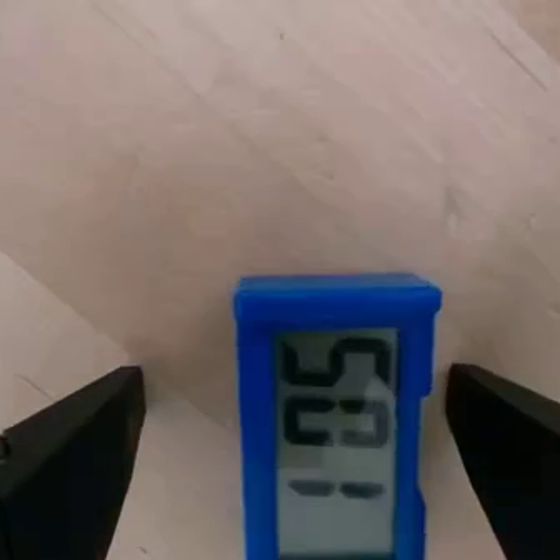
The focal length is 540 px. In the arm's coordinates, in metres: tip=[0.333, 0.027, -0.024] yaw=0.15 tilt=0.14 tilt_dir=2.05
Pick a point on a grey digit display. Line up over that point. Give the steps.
Grey digit display: pixel (337, 424)
Going straight down, the gripper lands at: (303, 387)
Offset right in the picture ≈ 0.004 m
Offset up in the picture ≈ 0.004 m
Picture right, in the arm's axes = (cos(yaw), sin(yaw)) = (cos(0.15), sin(0.15)) = (0.989, 0.149)
Picture up, in the arm's axes = (-sin(yaw), cos(yaw)) = (-0.149, 0.989)
Move = offset right × picture right + offset up × picture up = 0.004 × (0.989, 0.149) + 0.004 × (-0.149, 0.989) = (0.003, 0.005) m
Target = tip + move = (0.333, 0.027) + (0.003, 0.005) = (0.336, 0.032) m
Length of the move = √(0.003² + 0.005²) = 0.006 m
Lined up before the move (within 0.02 m)? 0.006 < 0.02, so yes
